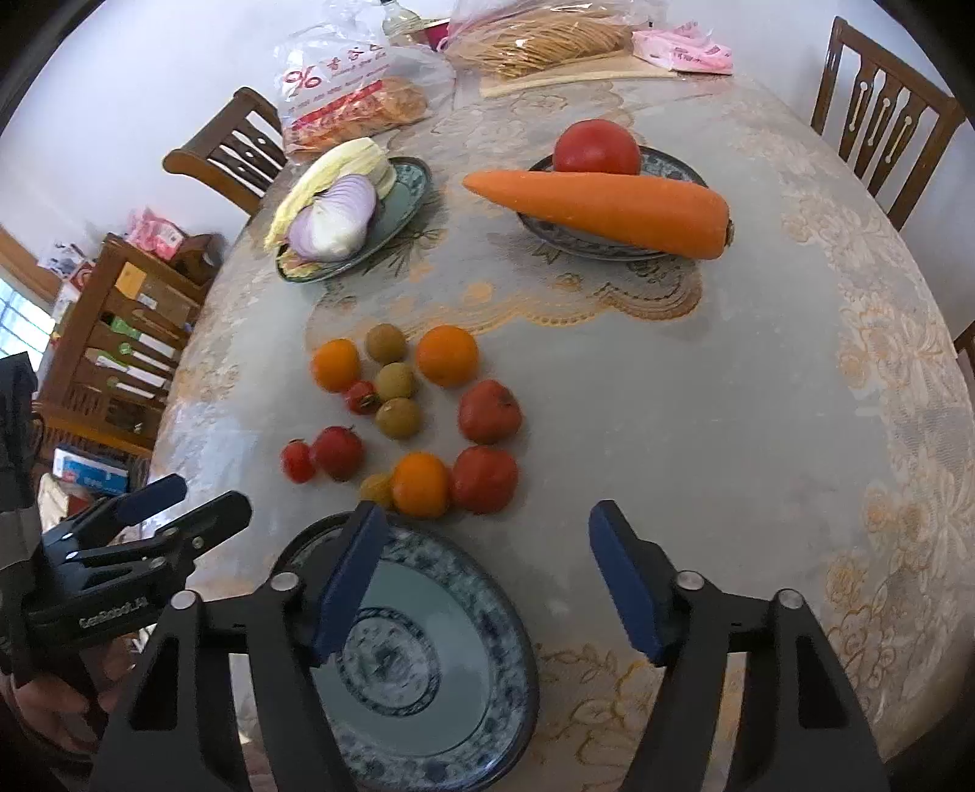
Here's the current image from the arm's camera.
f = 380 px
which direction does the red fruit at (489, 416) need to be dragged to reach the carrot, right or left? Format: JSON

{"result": "right"}

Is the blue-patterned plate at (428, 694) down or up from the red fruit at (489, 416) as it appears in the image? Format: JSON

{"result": "down"}

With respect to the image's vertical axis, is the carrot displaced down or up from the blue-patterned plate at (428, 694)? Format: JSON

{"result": "up"}

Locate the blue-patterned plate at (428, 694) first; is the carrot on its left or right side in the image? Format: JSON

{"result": "right"}

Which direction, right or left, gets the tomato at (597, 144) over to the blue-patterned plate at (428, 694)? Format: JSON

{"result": "left"}

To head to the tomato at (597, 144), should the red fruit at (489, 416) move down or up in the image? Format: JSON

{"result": "up"}

